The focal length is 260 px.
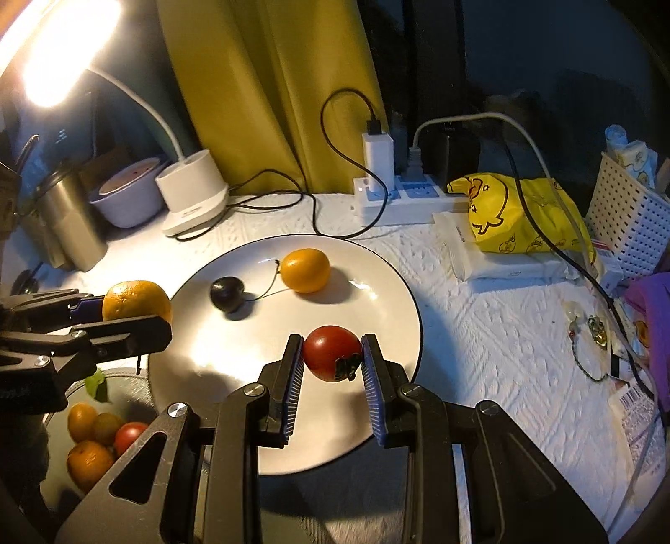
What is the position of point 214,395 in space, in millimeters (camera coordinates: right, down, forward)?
(-74, 77, 138)

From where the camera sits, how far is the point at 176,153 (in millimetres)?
289

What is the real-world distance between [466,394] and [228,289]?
6.86 inches

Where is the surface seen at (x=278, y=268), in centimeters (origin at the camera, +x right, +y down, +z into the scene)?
(-4.3, -0.4, 20.5)

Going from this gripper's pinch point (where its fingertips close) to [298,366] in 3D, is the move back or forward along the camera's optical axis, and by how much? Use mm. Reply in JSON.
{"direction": "back", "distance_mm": 31}

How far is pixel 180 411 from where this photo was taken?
0.060 m

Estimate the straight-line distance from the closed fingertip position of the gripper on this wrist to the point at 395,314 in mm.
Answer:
47

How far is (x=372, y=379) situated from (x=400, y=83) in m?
0.330

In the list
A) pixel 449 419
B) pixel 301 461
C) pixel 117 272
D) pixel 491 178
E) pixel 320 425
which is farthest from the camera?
pixel 117 272

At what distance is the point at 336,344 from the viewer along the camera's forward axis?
0.106 metres

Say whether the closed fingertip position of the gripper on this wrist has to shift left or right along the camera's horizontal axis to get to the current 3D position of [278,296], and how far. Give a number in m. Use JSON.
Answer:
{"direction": "left", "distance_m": 0.042}

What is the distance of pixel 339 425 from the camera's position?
0.116m

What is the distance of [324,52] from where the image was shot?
0.602ft

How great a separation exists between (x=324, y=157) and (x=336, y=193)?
0.052 meters

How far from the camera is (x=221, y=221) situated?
30.3 centimetres

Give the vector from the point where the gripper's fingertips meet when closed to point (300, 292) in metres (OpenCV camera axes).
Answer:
(-0.025, -0.022, 0.064)

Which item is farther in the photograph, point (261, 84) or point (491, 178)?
point (261, 84)

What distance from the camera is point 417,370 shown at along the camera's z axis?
0.377 feet

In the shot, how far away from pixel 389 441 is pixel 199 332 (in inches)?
6.28

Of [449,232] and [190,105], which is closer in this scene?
[449,232]

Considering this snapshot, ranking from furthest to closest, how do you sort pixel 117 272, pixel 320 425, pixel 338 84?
pixel 117 272
pixel 338 84
pixel 320 425

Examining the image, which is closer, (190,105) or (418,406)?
(418,406)

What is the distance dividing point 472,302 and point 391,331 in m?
0.076

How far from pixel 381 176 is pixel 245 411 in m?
0.238

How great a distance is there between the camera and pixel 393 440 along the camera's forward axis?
0.063 m

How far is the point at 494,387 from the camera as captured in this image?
12.4cm

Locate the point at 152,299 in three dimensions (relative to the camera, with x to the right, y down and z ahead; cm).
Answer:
(-9.2, 1.3, 10.9)
